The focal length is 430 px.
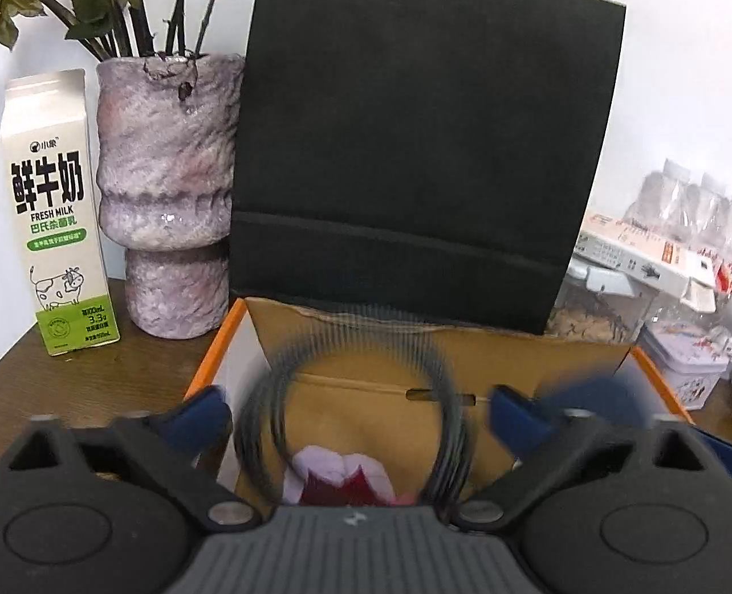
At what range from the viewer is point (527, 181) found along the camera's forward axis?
26.5 centimetres

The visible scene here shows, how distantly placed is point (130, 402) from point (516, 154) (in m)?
0.33

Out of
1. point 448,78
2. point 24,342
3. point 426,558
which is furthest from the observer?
point 24,342

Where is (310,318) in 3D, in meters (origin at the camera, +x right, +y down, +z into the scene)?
(-0.039, 0.015, 0.301)

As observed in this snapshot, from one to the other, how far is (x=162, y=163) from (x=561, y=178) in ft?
0.90

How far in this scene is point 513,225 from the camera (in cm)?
28.1

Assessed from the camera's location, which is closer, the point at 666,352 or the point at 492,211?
the point at 492,211

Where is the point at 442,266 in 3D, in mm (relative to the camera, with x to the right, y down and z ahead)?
(55, -21, 301)

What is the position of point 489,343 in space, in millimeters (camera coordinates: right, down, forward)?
(93, 35, 308)

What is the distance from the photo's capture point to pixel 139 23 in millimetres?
213

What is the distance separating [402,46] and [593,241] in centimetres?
20.9

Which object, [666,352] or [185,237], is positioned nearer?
[185,237]

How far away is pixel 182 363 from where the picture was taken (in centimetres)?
32.5

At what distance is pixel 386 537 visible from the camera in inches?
2.16

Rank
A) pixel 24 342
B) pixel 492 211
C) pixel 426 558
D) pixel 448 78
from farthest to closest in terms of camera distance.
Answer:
pixel 24 342 → pixel 492 211 → pixel 448 78 → pixel 426 558

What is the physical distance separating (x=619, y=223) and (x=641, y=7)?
0.742 ft

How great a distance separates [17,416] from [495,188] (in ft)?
1.28

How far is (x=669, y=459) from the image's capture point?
0.245 ft

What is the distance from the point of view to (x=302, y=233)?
29.7 centimetres

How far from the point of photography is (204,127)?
265mm

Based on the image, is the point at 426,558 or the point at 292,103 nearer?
the point at 426,558

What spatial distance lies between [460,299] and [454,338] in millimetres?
30

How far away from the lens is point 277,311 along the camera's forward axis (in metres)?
0.30
